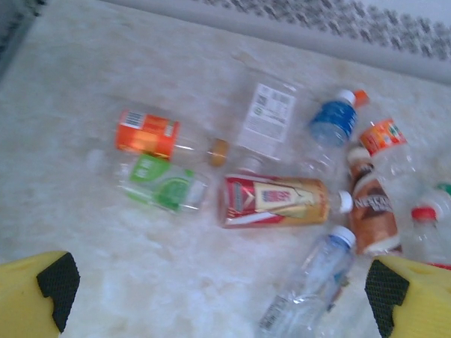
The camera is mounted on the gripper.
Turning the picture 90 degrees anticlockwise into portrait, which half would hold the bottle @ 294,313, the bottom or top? Top.
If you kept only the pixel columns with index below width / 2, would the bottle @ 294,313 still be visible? No.
